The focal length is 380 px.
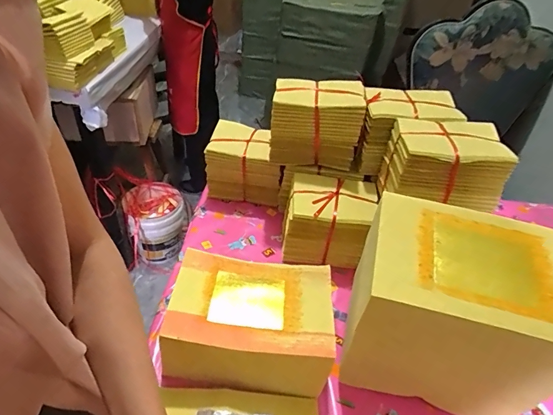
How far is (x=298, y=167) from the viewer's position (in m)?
0.770

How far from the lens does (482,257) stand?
0.443 metres

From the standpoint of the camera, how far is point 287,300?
572 mm

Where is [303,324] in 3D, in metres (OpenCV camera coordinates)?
(0.037, 0.162, 0.537)

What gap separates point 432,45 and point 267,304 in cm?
109.9

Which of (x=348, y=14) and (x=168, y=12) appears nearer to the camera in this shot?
(x=168, y=12)

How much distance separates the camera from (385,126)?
2.240 feet

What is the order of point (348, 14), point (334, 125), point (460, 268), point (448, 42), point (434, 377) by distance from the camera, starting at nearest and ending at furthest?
point (460, 268) → point (434, 377) → point (334, 125) → point (448, 42) → point (348, 14)

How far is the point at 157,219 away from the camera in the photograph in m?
1.619

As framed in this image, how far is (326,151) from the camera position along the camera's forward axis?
73.8 centimetres

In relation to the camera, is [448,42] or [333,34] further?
[333,34]

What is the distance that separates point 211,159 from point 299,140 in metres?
0.194

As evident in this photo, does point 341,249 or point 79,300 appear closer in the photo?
point 79,300

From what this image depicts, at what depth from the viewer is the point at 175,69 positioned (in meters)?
1.644

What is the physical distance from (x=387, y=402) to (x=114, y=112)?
4.353 feet

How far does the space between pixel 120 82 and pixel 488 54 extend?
4.038ft

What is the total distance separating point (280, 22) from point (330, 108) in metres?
1.837

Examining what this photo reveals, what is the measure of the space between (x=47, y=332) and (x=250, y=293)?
350 millimetres

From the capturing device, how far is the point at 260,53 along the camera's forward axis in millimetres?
2523

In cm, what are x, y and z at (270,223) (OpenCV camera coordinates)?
(-1.5, 3.4, 83.2)

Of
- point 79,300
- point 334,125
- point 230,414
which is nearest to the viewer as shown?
point 79,300

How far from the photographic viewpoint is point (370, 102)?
71.3 cm

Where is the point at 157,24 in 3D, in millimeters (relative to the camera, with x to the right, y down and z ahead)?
(-506, -779, 1608)
